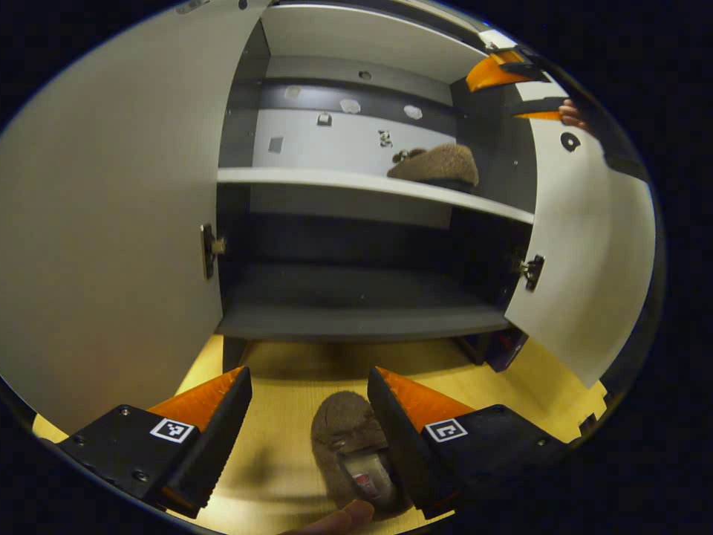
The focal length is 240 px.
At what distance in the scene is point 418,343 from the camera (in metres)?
0.48

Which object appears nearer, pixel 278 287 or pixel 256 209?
pixel 278 287

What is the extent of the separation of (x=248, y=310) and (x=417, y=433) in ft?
0.91

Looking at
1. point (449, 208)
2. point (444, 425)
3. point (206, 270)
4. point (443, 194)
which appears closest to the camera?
point (444, 425)

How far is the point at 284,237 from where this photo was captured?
0.48m

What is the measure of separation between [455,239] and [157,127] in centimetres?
58.4

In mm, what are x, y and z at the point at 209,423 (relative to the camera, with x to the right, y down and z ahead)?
(-58, 78, 66)

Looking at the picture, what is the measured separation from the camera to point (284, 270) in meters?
0.46

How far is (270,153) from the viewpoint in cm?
41.9

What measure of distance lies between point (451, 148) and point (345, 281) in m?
0.31

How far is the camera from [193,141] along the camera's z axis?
13.3 cm

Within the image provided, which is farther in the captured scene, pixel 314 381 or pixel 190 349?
pixel 314 381

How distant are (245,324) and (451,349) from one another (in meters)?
0.42

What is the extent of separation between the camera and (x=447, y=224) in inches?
21.96

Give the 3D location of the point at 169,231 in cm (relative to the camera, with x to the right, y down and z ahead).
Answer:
(-13.2, -3.1, 13.0)

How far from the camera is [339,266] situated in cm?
52.5

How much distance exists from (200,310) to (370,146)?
478 millimetres

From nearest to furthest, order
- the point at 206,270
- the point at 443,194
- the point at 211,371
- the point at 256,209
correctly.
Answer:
the point at 206,270, the point at 443,194, the point at 211,371, the point at 256,209

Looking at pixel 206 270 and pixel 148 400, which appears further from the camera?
pixel 206 270

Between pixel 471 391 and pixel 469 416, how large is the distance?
1.180 ft

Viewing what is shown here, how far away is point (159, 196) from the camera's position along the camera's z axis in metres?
0.11

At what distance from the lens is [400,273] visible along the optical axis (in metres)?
0.53

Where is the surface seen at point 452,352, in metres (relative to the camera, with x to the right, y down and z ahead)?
(0.215, 0.201, 0.453)
